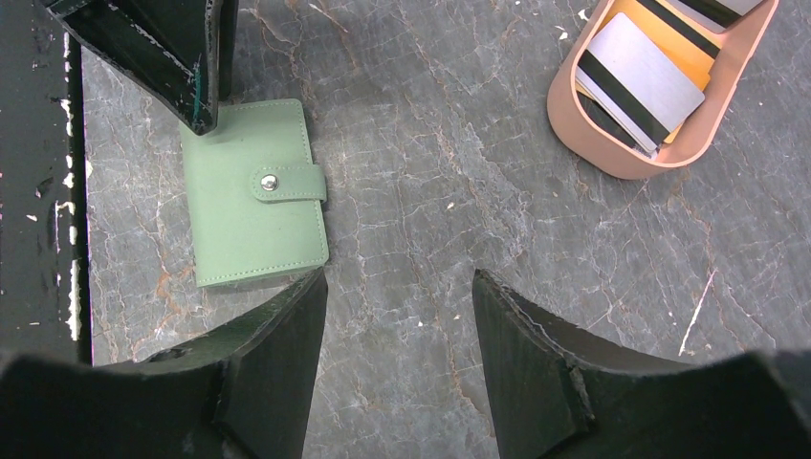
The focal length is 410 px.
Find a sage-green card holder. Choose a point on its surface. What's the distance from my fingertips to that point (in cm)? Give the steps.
Where the fingertips would meet: pixel (399, 277), depth ≈ 15.0 cm
Sage-green card holder: pixel (254, 179), depth ≈ 24.1 cm
Ahead = object depth - fingertip depth = 24.1 - 15.0 = 9.1 cm
Right of the fingertips ≈ -8.5 cm
Down from the fingertips ≈ -4.7 cm
Distance = √(ahead² + right² + down²) = √(9.1² + (-8.5)² + (-4.7)²) = 13.3 cm
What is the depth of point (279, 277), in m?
0.255
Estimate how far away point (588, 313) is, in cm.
27.7
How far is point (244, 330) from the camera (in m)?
0.089
